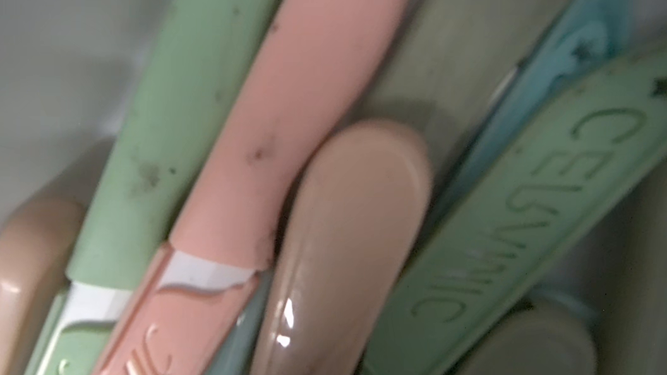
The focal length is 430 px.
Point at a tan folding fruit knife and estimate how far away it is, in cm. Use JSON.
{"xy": [327, 280], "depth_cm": 7.4}
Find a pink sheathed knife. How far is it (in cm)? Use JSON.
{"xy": [222, 182], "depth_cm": 7.4}
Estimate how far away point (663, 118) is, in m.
0.068
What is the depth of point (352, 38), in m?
0.068
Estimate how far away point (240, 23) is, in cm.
7.2
